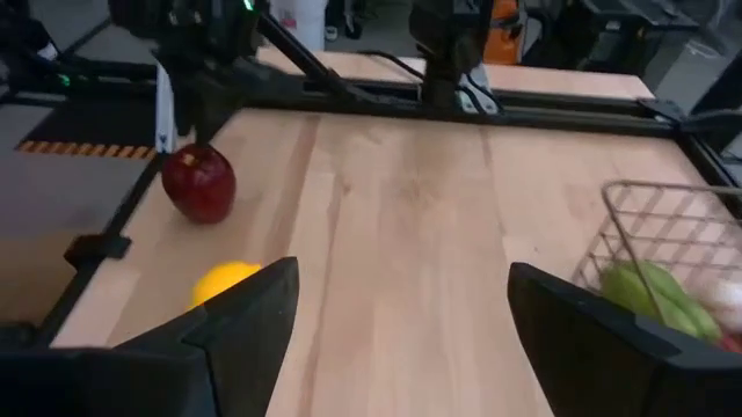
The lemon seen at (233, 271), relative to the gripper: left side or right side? left
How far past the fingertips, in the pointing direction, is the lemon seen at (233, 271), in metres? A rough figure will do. 0.19
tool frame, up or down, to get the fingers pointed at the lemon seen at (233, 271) down
